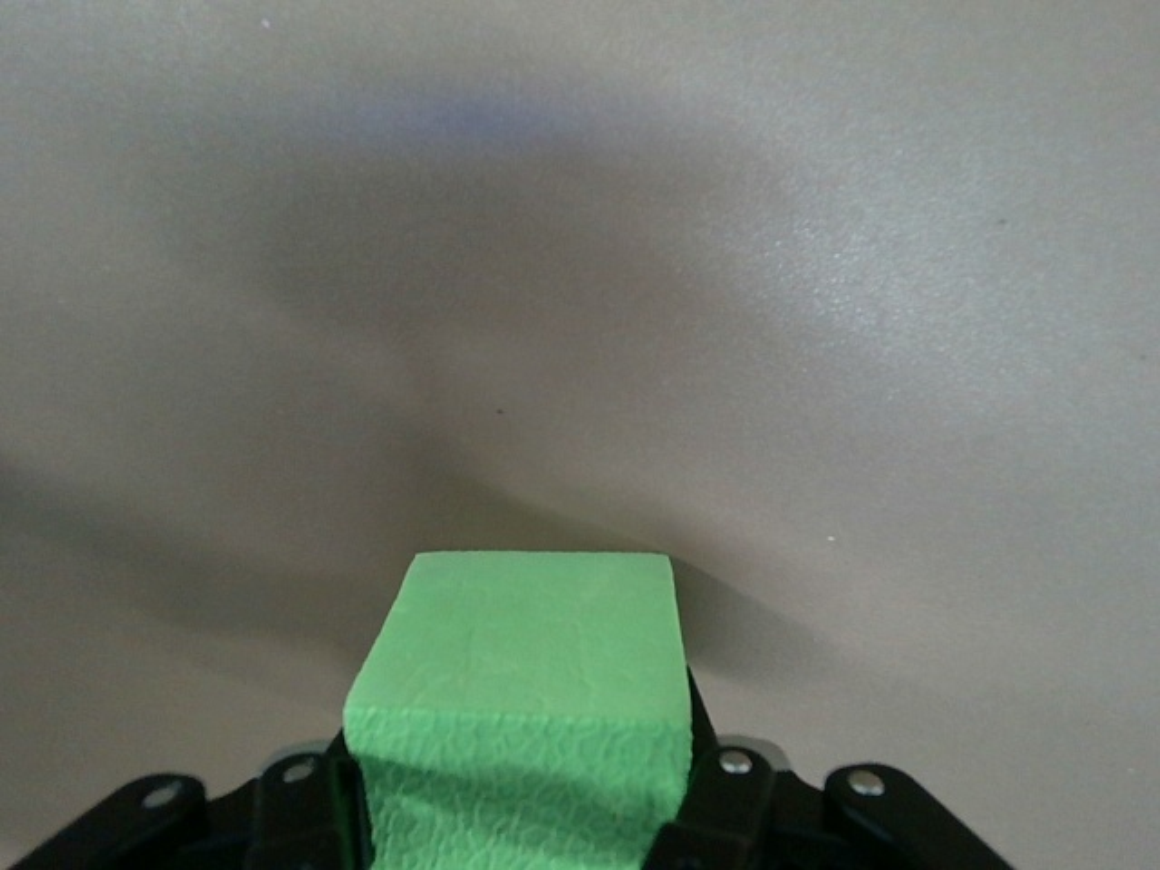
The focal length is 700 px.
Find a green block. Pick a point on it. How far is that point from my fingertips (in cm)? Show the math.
Where the fingertips would meet: pixel (537, 693), depth ~ 16.4 cm
Green block: pixel (517, 725), depth ~ 11.2 cm
Ahead = object depth - fingertip depth = 11.2 - 16.4 = -5.2 cm
Right of the fingertips ~ 0.0 cm
Down from the fingertips ~ -1.4 cm
Straight-line distance = sqrt(ahead**2 + right**2 + down**2) = sqrt((-5.2)**2 + 0.0**2 + (-1.4)**2) = 5.4 cm
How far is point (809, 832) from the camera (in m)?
0.103
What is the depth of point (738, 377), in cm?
14.9
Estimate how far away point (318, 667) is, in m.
0.179
